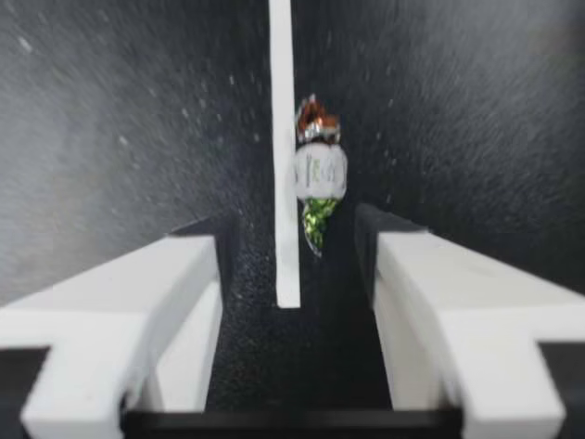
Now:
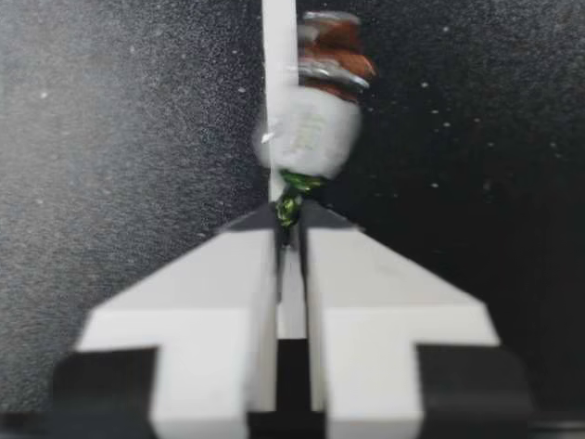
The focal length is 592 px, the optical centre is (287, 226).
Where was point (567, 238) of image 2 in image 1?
[487, 233]
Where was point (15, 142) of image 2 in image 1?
[118, 166]
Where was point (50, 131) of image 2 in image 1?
[143, 159]
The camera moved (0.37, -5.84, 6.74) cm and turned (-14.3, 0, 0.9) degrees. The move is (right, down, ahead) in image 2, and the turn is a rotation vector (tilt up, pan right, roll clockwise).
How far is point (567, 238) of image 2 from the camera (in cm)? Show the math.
Same point in image 1: (487, 233)
Lens distortion: small
With the camera's turn undone = (487, 233) rotated by (14.3, 0, -0.9) degrees = (492, 79)
Shift in y = 79 - 238 = -159 px
Pixels from centre = 79 - 226 = -147 px
Depth = (focal length × move down - pixels from centre × move ahead) / shift = (592 × (-5.84) - (-147) × 6.74) / (-159) = (-3457.28 - (-990.78)) / (-159) = -2466.5 / (-159) = 15.5 cm
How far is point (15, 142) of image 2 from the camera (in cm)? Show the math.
Same point in image 1: (118, 166)
Lens distortion: small
With the camera's turn undone = (118, 166) rotated by (14.3, 0, -0.9) degrees = (106, 12)
Shift in y = 12 - 142 = -130 px
Pixels from centre = 12 - 226 = -214 px
Depth = (focal length × move down - pixels from centre × move ahead) / shift = (592 × (-5.84) - (-214) × 6.74) / (-130) = (-3457.28 - (-1442.36)) / (-130) = -2014.92 / (-130) = 15.5 cm
